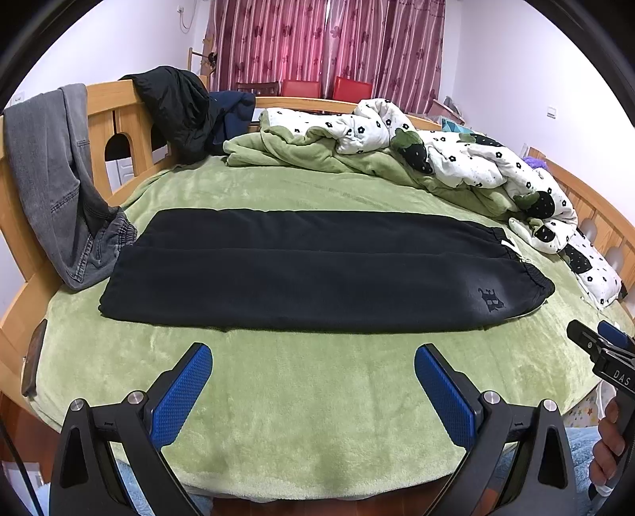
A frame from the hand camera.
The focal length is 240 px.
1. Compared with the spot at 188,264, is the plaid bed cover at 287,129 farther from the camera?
no plaid bed cover in view
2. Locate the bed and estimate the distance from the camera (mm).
318,397, 248 millimeters
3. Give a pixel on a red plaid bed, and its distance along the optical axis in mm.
not in view
